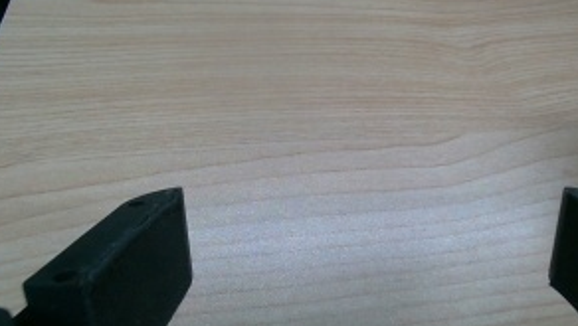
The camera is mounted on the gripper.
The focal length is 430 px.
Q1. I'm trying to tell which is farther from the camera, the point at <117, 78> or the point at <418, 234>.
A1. the point at <117, 78>

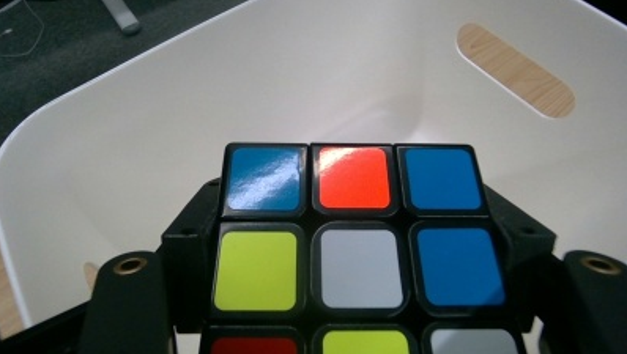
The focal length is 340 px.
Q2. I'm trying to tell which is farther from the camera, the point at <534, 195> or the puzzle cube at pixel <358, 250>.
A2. the point at <534, 195>

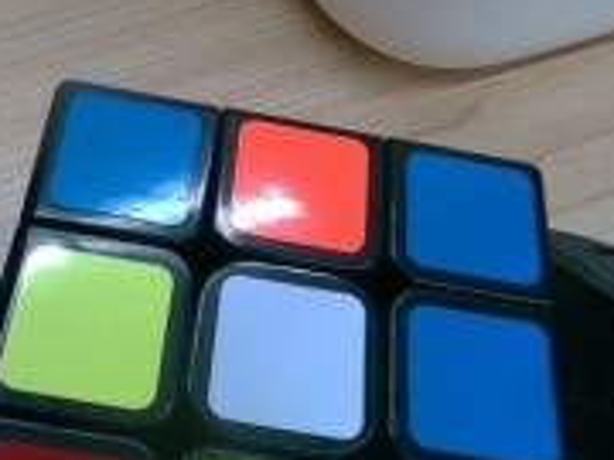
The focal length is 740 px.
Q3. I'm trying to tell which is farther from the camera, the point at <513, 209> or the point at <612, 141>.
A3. the point at <612, 141>

